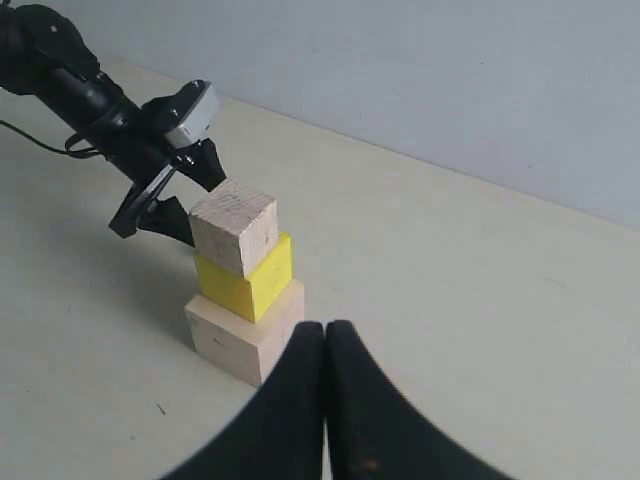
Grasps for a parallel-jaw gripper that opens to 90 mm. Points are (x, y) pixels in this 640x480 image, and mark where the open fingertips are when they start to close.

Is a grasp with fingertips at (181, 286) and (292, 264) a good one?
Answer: No

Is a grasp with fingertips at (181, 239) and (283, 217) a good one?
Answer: Yes

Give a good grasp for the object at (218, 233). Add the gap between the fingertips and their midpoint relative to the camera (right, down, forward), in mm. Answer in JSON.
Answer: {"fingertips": [[179, 242], [289, 225]], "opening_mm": 90, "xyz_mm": [-68, 10, 403]}

